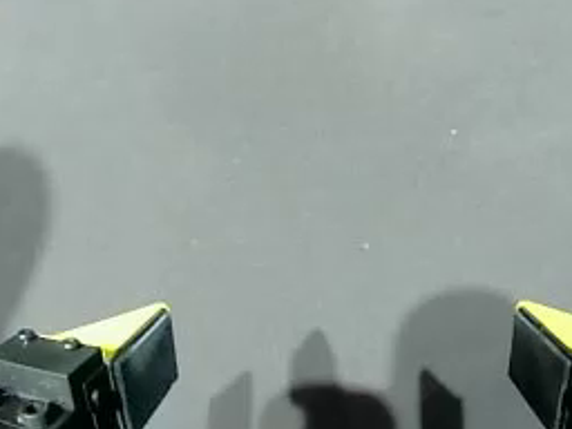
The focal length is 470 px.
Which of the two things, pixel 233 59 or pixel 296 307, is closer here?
pixel 296 307

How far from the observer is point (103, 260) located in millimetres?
281

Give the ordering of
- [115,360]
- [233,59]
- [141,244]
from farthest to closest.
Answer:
[233,59] > [141,244] > [115,360]

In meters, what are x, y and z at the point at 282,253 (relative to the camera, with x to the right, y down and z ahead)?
(-0.002, 0.022, 0.263)

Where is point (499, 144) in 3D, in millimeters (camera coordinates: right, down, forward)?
(127, -40, 261)

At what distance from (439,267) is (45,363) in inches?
8.28

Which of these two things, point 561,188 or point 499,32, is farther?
point 499,32

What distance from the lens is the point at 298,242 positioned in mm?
264

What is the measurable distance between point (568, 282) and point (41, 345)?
0.809ft

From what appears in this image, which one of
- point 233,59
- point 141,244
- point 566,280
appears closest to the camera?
point 566,280

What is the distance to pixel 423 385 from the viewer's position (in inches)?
8.83

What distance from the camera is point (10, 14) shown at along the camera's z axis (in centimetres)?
40.0

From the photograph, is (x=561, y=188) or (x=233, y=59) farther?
(x=233, y=59)

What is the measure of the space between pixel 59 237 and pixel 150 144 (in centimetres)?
9.0

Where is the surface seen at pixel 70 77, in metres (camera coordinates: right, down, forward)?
(-0.178, -0.104, 0.345)

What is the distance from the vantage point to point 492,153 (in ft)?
0.85

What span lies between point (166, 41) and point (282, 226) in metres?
0.18

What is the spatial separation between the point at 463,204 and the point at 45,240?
0.879ft

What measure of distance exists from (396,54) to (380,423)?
0.748ft

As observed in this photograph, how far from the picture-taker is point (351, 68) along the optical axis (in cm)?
29.9

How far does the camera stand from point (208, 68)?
32.0 centimetres

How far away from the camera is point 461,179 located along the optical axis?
0.847ft

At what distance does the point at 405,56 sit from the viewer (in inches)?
11.59
